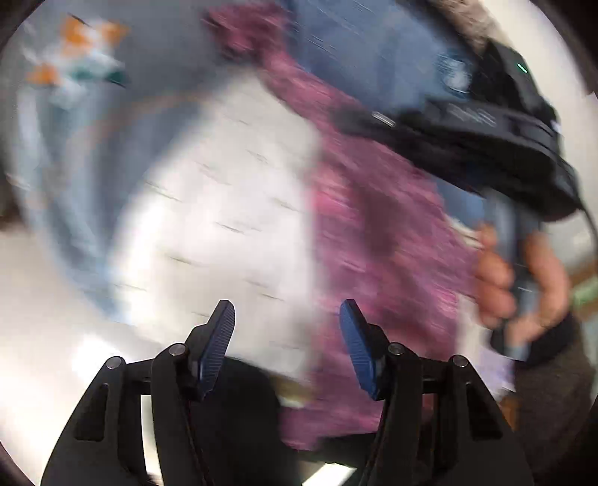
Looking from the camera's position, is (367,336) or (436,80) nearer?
(367,336)

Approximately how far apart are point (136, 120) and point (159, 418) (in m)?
0.23

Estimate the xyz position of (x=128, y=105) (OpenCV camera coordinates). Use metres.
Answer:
(-0.150, -0.131, 0.144)

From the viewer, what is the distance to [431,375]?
64 mm

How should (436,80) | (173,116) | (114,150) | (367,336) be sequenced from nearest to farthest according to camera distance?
(367,336)
(114,150)
(173,116)
(436,80)

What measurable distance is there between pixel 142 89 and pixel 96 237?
0.490 ft

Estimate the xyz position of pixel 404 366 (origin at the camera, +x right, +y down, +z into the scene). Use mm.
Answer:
(41, 43, 66)

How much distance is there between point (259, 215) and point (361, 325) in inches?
5.50

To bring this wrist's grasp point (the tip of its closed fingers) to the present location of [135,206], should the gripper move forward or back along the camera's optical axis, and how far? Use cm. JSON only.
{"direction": "forward", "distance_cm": 2.7}

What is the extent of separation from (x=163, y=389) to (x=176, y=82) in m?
0.29

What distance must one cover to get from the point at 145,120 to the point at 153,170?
59mm

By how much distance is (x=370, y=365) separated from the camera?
7.4 centimetres

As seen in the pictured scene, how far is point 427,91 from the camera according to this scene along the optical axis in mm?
383

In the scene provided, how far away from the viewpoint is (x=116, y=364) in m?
0.06

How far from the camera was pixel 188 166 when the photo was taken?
18.4cm

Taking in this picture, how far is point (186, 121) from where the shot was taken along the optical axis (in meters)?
0.20

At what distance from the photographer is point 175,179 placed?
0.577 feet

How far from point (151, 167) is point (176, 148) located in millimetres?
30

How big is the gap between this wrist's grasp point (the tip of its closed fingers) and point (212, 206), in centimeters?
11.1

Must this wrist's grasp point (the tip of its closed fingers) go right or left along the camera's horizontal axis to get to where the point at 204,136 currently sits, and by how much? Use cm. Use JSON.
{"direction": "left", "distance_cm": 8.4}

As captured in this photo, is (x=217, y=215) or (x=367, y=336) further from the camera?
(x=217, y=215)

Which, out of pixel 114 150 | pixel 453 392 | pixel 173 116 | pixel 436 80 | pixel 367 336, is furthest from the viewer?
pixel 436 80

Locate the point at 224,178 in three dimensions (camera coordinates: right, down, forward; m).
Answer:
(-0.059, -0.063, 0.200)

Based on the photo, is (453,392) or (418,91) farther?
(418,91)

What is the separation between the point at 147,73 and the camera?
15.1 centimetres

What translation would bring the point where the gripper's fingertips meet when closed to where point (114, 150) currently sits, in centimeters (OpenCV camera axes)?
(-15.1, -11.7, 1.2)

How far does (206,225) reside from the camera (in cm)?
18.0
